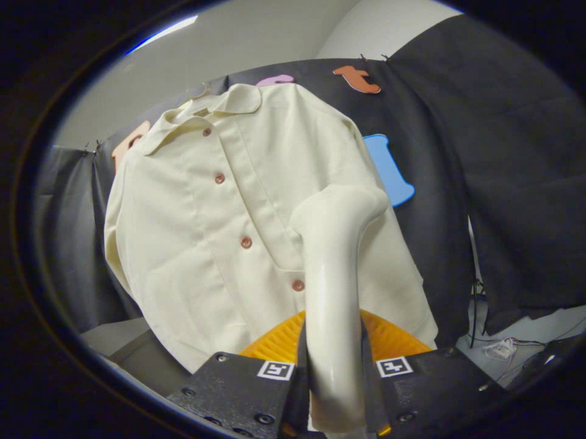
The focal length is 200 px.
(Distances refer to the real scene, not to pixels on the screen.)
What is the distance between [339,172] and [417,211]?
1.619 feet

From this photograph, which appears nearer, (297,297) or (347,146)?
(297,297)

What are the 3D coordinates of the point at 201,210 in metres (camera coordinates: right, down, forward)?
(-0.118, -0.014, 0.236)

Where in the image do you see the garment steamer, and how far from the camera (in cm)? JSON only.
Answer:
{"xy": [334, 274], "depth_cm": 11.5}

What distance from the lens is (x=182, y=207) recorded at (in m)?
0.236

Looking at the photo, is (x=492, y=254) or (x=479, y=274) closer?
(x=492, y=254)

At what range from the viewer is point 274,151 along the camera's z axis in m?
0.261

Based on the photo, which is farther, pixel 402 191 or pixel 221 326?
pixel 402 191

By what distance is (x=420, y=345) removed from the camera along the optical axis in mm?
68

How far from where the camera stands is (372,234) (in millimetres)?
221

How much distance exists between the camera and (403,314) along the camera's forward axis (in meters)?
0.192

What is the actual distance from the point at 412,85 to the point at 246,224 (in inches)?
41.51

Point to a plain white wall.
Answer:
(245, 36)

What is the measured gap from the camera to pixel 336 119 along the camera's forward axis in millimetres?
266

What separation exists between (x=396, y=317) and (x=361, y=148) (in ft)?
0.883

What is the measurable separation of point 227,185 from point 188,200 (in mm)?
58

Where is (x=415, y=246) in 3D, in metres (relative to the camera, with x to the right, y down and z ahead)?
(0.409, 0.102, 0.575)

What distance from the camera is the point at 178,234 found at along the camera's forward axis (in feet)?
0.748

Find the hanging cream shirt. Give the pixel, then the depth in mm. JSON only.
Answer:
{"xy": [197, 231], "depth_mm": 229}

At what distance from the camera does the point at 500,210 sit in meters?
0.432
